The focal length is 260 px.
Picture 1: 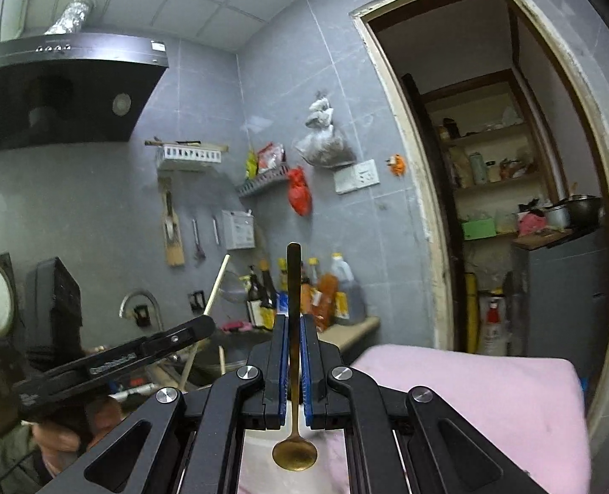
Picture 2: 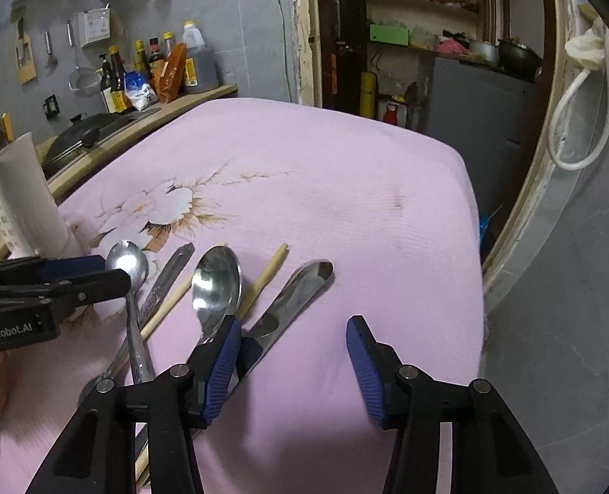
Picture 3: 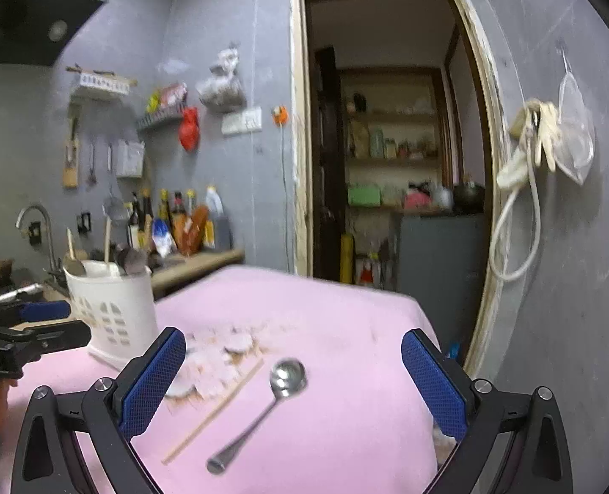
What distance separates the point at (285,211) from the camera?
0.923 m

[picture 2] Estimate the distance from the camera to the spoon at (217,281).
0.127 m

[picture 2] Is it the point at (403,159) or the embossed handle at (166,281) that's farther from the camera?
the point at (403,159)

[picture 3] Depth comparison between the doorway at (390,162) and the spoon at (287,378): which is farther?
the doorway

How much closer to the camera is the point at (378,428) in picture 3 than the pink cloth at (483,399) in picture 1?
0.096 m

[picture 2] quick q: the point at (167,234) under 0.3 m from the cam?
yes

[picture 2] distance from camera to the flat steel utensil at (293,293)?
0.138 m

